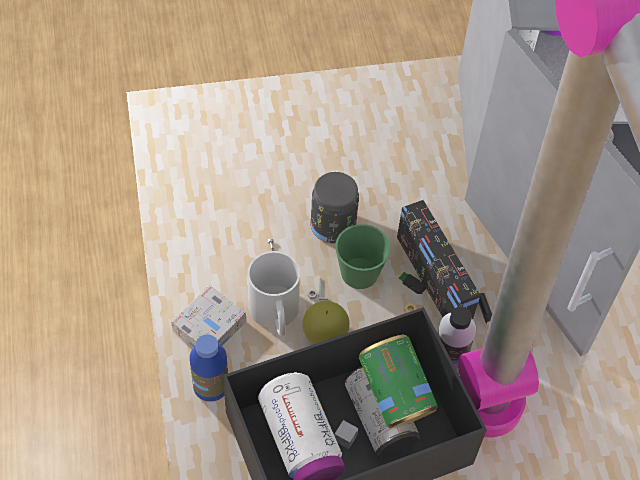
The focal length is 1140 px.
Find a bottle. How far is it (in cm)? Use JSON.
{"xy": [457, 333], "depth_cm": 161.8}
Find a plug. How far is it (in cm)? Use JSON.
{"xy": [412, 283], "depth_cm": 175.8}
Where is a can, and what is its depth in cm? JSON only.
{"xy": [397, 381], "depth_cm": 151.0}
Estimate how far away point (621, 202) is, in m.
1.44
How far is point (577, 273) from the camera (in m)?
1.61
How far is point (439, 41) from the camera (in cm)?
314.9
